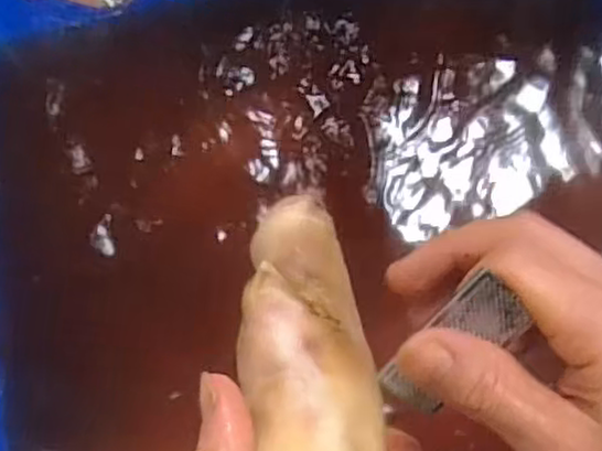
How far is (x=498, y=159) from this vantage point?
0.61 metres

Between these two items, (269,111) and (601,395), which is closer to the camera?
(601,395)

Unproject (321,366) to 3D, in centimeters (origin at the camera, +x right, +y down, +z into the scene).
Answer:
(0.8, 5.4, 29.3)

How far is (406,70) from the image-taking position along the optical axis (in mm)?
657

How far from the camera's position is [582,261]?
0.819ft

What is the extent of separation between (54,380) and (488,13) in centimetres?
47.2

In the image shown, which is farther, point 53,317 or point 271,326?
point 53,317

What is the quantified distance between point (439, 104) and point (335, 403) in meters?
0.41

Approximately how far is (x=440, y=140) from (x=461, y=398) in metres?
0.42

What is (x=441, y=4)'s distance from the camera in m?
0.67

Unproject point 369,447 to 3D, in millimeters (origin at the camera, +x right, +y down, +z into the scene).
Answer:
(26, 83, 289)

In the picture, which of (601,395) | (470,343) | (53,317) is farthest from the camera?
(53,317)

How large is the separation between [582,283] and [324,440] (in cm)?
10.8

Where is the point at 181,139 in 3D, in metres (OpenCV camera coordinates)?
(-0.098, -0.072, 0.661)

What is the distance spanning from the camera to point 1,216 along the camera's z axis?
65.3 cm

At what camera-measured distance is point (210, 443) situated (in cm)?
26.6

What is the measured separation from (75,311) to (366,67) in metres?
0.31

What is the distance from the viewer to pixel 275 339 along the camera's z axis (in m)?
0.30

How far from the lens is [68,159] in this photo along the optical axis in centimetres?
65.7

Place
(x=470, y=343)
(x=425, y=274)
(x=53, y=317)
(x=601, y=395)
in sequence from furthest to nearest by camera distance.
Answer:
(x=53, y=317), (x=425, y=274), (x=470, y=343), (x=601, y=395)

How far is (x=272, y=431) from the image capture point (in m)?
0.28

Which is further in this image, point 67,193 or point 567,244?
point 67,193

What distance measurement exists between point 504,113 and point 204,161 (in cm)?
25.2
